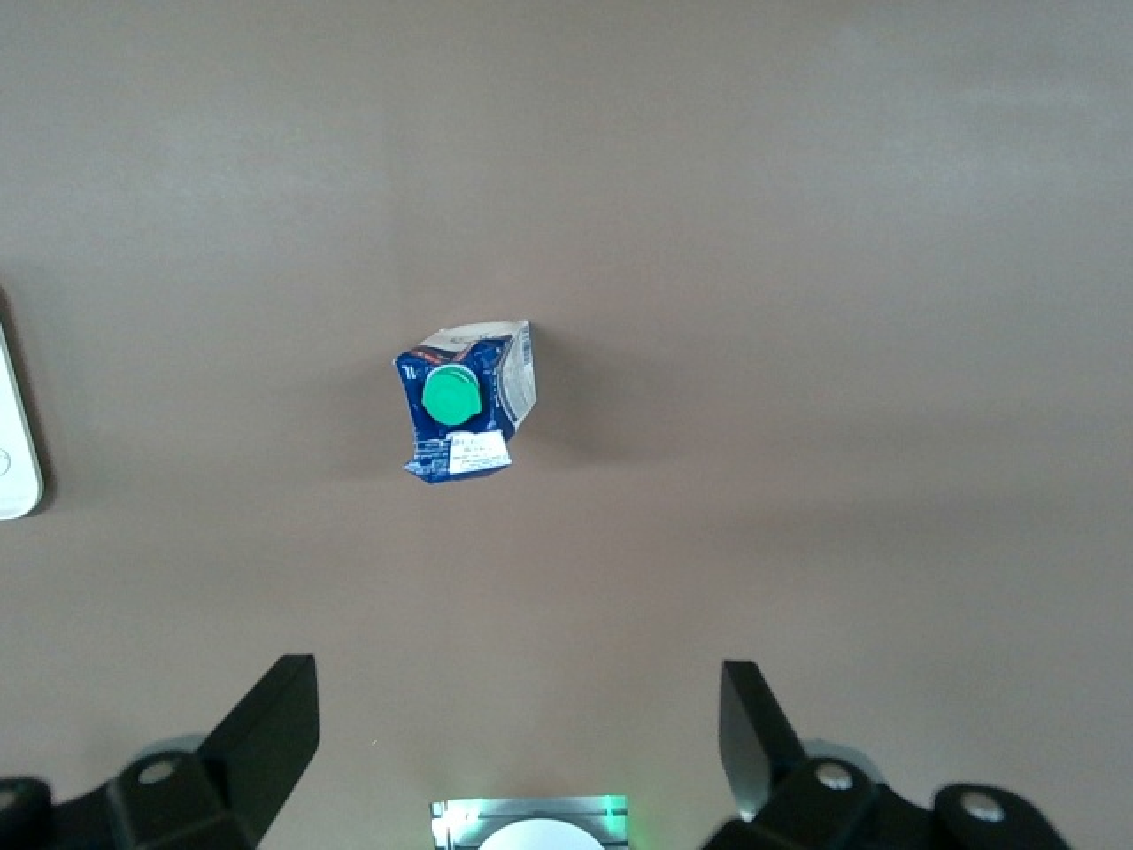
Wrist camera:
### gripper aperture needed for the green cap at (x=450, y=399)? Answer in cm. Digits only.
3.2

